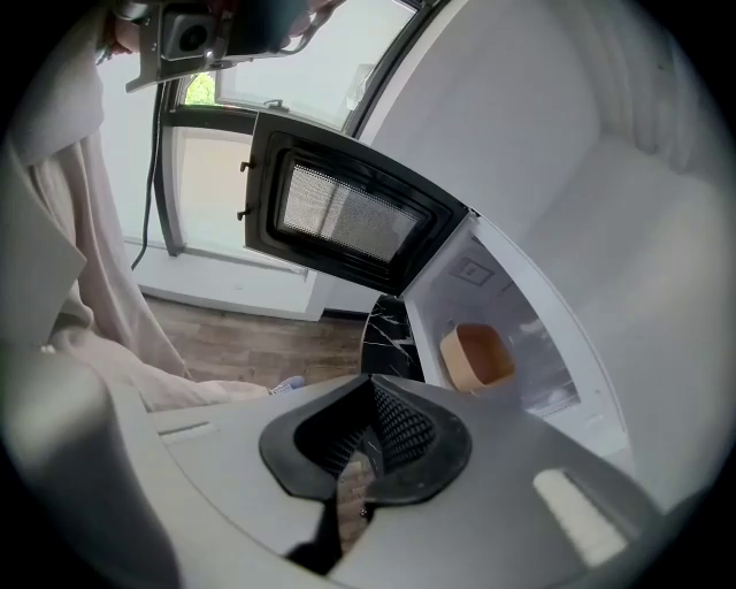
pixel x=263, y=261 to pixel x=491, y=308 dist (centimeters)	118.5
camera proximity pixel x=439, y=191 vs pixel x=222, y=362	pixel x=439, y=191
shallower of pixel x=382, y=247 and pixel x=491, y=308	pixel x=382, y=247
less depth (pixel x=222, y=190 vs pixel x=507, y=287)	pixel x=507, y=287
